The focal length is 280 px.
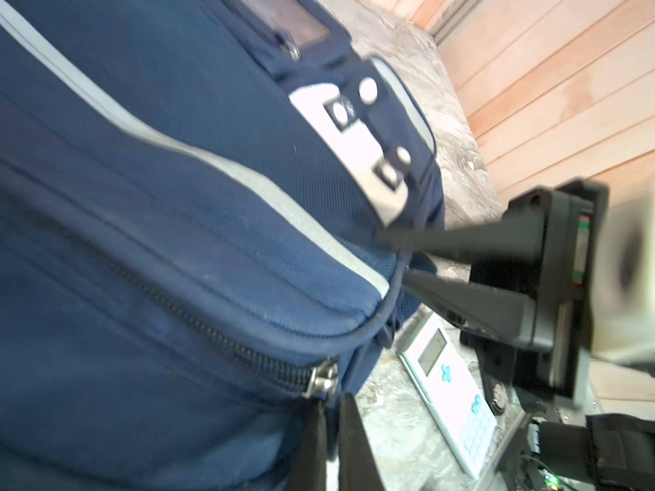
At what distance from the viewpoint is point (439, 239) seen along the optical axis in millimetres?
139

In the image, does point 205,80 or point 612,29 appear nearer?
point 205,80

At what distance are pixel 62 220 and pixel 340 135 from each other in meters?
0.168

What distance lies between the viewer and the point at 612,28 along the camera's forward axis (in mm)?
496

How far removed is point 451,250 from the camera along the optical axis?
0.138m

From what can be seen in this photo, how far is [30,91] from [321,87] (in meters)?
0.168

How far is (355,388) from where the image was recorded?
155 millimetres

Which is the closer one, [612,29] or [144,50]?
[144,50]

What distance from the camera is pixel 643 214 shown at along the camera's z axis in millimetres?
69

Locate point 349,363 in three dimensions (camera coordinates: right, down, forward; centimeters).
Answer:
(1.1, 5.4, 13.4)

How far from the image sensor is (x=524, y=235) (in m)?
0.127

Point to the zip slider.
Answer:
(324, 381)

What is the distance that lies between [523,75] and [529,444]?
0.666 metres

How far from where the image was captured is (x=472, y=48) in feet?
2.185

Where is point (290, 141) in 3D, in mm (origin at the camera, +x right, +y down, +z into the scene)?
(-22, -57, 165)

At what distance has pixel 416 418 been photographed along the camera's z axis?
0.300 m

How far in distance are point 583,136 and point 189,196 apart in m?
0.742

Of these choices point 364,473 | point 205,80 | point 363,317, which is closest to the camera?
point 364,473
